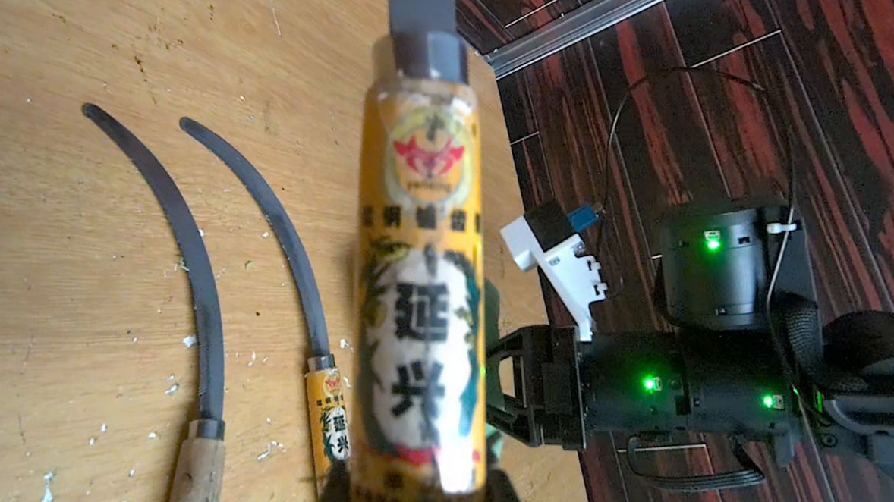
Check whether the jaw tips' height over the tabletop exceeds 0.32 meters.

no

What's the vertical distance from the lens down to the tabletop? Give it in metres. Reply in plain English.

The lens's height over the tabletop is 0.248 meters.

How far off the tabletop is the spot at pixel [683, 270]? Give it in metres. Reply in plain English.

Measured up from the tabletop, the spot at pixel [683, 270] is at 0.218 meters.

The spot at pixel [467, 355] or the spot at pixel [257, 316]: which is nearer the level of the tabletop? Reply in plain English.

The one that's lower is the spot at pixel [257, 316].

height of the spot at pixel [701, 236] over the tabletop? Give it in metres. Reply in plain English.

Relative to the tabletop, the height of the spot at pixel [701, 236] is 0.231 meters.

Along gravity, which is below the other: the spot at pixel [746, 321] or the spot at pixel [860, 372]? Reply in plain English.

The one that's lower is the spot at pixel [746, 321].

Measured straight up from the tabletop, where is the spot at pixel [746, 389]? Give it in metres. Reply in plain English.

Relative to the tabletop, the height of the spot at pixel [746, 389] is 0.229 meters.

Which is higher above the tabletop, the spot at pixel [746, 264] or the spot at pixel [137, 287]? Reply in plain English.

The one that's higher is the spot at pixel [746, 264].

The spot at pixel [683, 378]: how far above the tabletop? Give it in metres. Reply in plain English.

Relative to the tabletop, the height of the spot at pixel [683, 378] is 0.200 meters.

